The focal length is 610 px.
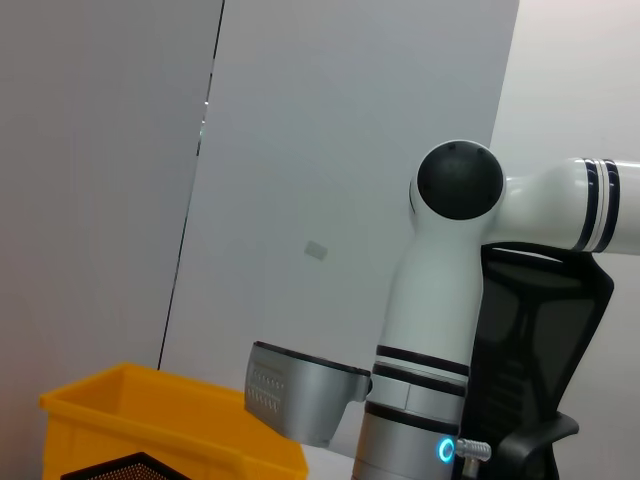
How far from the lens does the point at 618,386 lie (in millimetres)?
2423

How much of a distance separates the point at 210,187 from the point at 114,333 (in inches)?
9.64

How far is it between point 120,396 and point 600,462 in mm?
2370

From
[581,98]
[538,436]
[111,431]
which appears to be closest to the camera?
[111,431]

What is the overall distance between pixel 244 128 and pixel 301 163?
96 mm

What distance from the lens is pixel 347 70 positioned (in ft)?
2.750

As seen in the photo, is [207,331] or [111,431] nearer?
[111,431]

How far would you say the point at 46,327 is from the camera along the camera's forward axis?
0.635 metres

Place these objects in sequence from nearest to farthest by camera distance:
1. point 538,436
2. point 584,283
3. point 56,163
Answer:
point 56,163, point 538,436, point 584,283

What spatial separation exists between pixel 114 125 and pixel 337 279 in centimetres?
35.6

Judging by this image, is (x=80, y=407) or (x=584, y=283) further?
(x=584, y=283)

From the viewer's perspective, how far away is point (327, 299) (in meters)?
0.854

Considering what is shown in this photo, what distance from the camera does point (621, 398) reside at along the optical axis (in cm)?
242.6

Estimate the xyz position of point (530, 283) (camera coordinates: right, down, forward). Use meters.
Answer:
(0.629, 0.119, 1.773)

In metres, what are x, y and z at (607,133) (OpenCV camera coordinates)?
(1.068, -0.396, 2.232)

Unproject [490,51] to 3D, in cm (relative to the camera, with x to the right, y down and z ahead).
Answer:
(23.3, -25.1, 80.5)

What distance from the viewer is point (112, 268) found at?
0.729 m

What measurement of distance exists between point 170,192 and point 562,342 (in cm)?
121.7

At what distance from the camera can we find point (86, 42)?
61.3 centimetres

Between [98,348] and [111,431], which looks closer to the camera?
[111,431]

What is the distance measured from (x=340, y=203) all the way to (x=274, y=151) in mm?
119

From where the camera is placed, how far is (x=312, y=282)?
2.811 feet

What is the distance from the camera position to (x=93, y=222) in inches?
26.56
